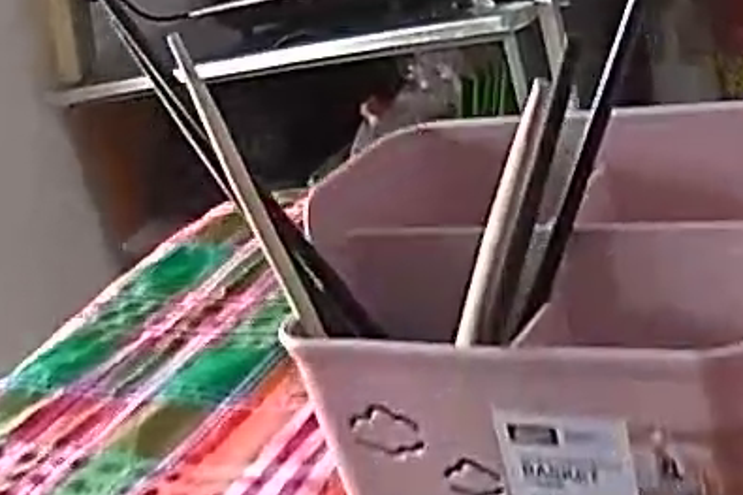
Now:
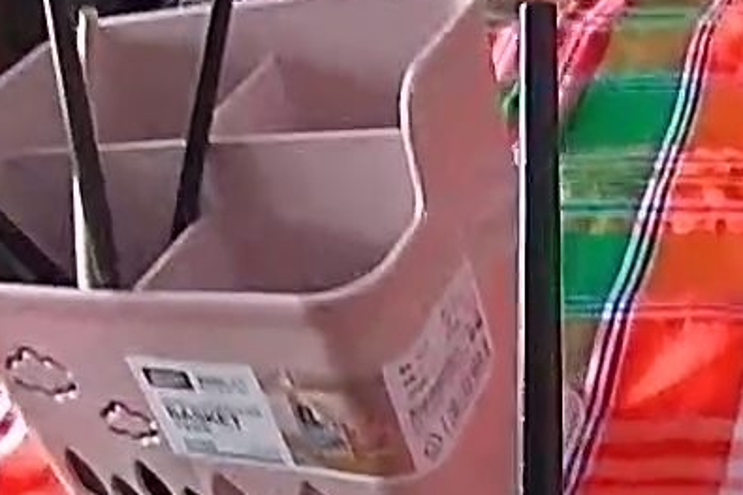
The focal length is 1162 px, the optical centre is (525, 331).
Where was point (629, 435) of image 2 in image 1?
out of view
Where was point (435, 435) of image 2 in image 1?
out of view
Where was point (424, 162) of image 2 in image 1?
out of view
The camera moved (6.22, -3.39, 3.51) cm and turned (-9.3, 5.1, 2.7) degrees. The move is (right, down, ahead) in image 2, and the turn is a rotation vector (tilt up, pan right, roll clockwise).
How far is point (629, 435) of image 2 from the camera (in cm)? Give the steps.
Same point in image 1: out of view, so can't triangulate
Depth ≈ 34.4 cm
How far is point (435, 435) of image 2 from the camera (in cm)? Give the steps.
Same point in image 1: out of view, so can't triangulate
Depth ≈ 27.3 cm
